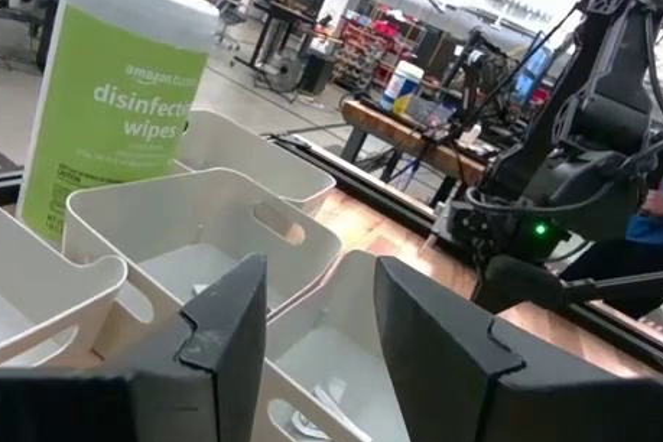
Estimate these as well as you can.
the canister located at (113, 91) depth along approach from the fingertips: 21.5 cm.
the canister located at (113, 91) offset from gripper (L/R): Left: 12.1 cm.
